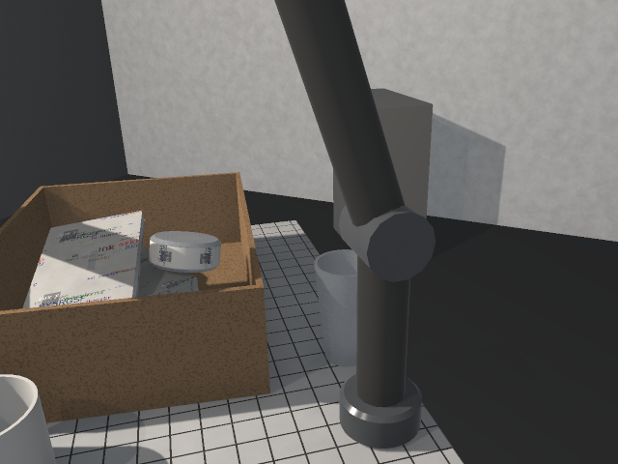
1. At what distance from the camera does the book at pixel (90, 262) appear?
about 0.63 m
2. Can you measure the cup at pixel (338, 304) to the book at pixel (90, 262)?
about 0.29 m
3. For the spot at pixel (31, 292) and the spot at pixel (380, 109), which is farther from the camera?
the spot at pixel (380, 109)
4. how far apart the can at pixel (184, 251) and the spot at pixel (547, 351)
about 1.90 m
